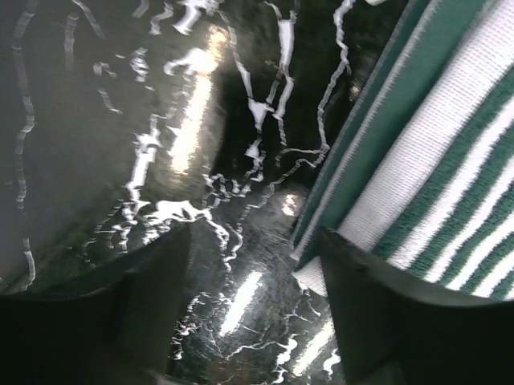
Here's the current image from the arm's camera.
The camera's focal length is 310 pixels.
Is the striped towel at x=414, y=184 right of the gripper or left of it?
Right.
How far back from the lens is the striped towel? No need to be exact.
Around 14 cm.
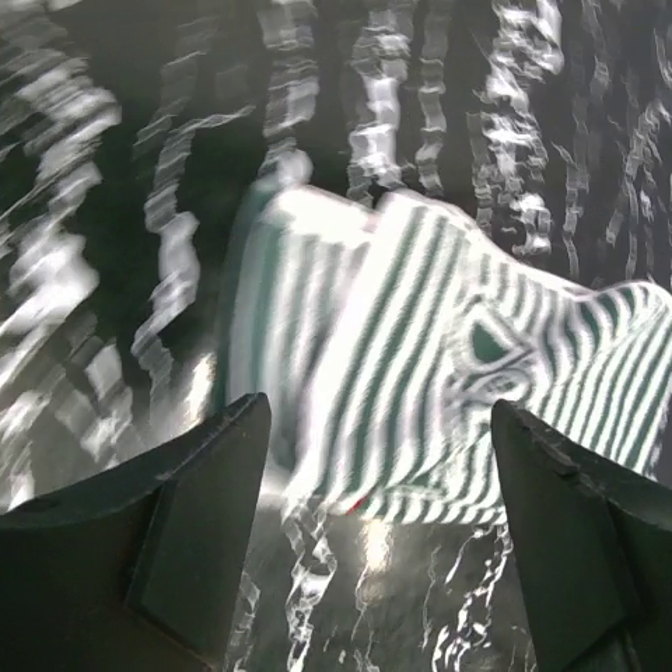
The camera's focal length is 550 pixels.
How far back from the lens is the striped towel at x=387, y=325? No need to be exact.
Around 30 cm.
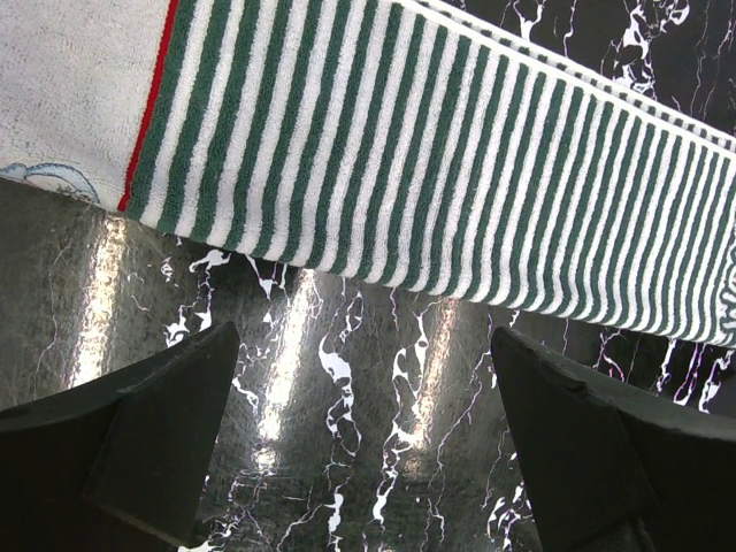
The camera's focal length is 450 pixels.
How far back from the lens is the striped towel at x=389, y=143? No need to be exact.
Around 28 cm.
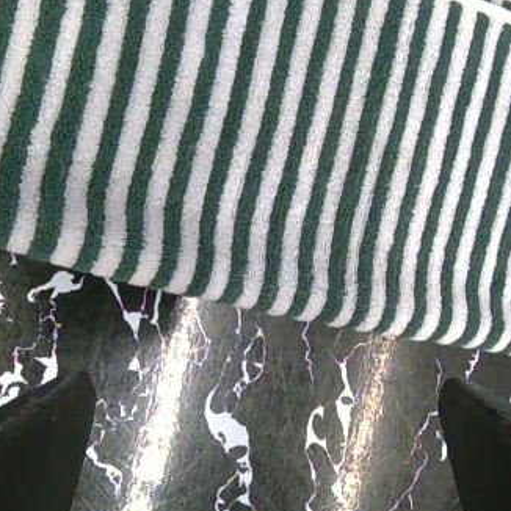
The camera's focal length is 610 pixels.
How far back from the lens is the striped towel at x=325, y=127? No need to be exact.
Around 28 cm.
